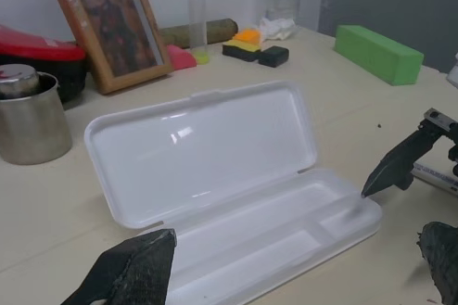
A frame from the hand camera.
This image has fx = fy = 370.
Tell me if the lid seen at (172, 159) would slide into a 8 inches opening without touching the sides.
Yes.

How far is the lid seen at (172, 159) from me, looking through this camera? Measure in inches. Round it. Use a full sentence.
Relative to the camera, the lid seen at (172, 159) sits at a depth of 12 inches.

